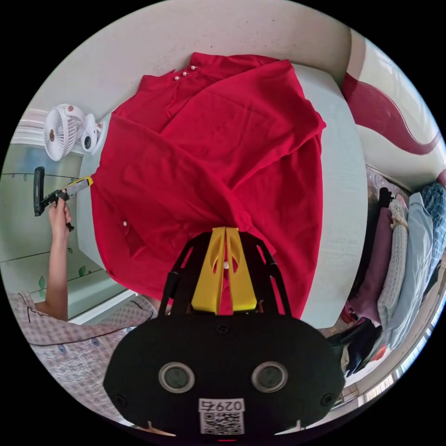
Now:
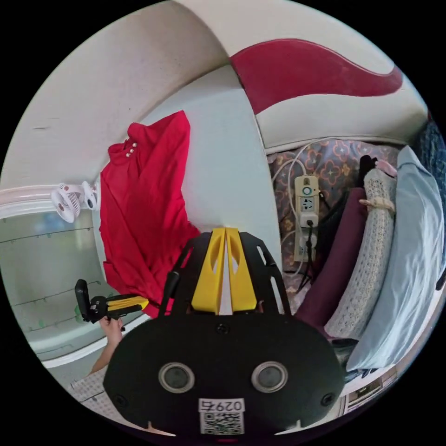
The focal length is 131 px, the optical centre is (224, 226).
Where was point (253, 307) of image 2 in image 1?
on the gripper
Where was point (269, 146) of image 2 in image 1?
hidden
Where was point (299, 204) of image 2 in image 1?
hidden
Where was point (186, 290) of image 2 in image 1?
on the gripper
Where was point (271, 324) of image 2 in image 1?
on the gripper
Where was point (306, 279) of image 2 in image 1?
hidden
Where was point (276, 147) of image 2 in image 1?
hidden
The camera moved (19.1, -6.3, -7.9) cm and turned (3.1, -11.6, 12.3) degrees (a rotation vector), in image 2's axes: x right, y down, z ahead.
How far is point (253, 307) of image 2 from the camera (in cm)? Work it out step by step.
Match in image 1: it moves with the camera, so can't triangulate
Depth by eye ≈ 5.8 cm
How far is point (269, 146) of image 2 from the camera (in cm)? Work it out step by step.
Match in image 1: hidden, so can't triangulate
Depth by eye ≈ 37.1 cm
